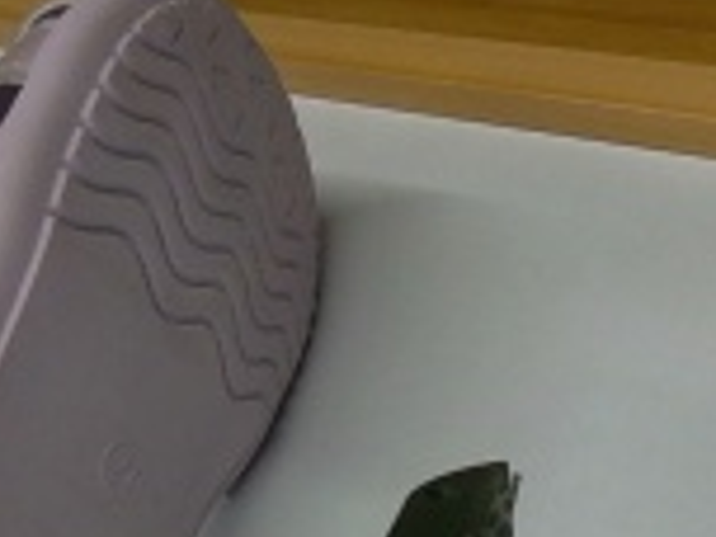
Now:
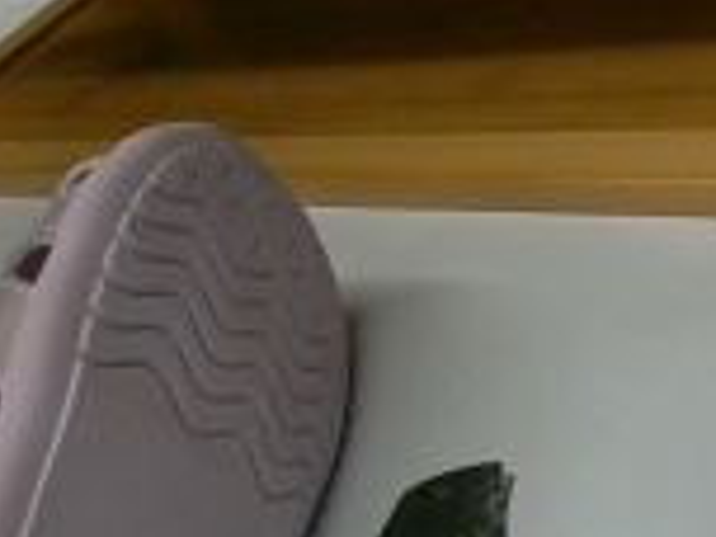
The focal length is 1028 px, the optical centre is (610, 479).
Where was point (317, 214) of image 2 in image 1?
[295, 99]
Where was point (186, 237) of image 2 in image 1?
[170, 99]
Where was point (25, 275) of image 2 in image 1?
out of view
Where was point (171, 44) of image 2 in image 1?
out of view
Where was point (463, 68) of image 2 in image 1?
out of view
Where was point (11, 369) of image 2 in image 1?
out of view
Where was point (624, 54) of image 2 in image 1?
out of view
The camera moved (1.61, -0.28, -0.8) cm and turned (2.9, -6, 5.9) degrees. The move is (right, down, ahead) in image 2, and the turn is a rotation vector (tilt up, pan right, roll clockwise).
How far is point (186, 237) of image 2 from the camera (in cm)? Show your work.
Match in image 1: (170, 99)
Lens distortion: small
Without the rotation = (170, 99) rotated by (-2.9, 6, -5.9) degrees = (266, 210)
Parallax in x = 266 - 186 = 80 px
Pixels from centre = 266 - 610 = -344 px
Depth = (focal length · move right - pixels from centre · move ahead) / parallax = (1028 · 1.61 - (-344) · (-0.8)) / 80 = (1655.08 - 275.2) / 80 = 1379.88 / 80 = 17.2 cm
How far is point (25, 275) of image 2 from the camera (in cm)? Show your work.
Match in image 1: out of view, so can't triangulate
Depth ≈ 16.5 cm
